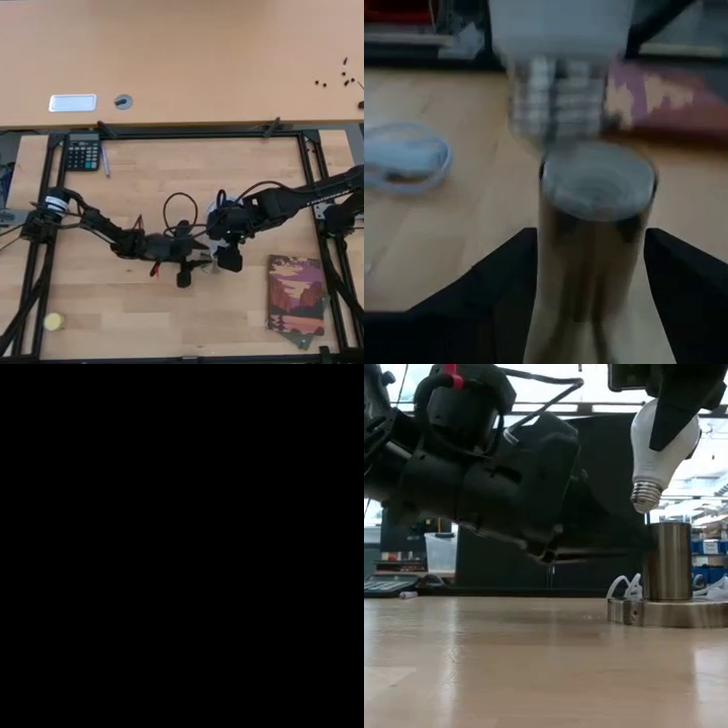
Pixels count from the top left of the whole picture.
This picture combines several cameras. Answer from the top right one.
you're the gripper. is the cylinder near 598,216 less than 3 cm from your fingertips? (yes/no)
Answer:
Yes.
